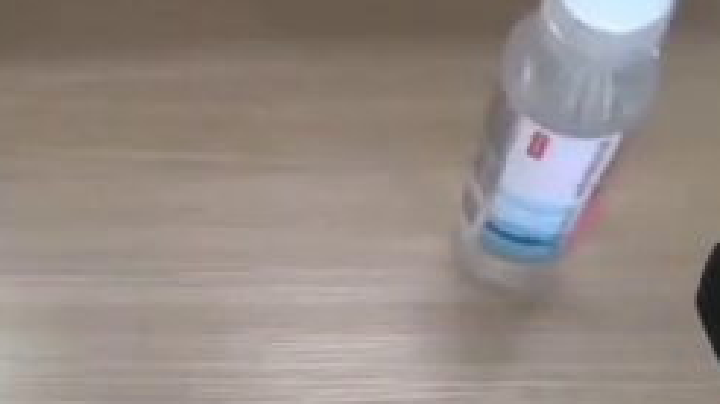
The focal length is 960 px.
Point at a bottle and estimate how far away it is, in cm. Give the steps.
Position in the image: (578, 89)
Endpoints: (497, 90), (625, 132)
Apparent span = √((625 - 497)² + (132 - 90)²) = 135 px
Real span ≈ 4.7 cm
Distance from the camera = focal length × real span / apparent span = 960 × 4.7 / 135 = 33.4 cm
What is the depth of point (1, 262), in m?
0.508
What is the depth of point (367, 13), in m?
0.549
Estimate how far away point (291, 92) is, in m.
0.533
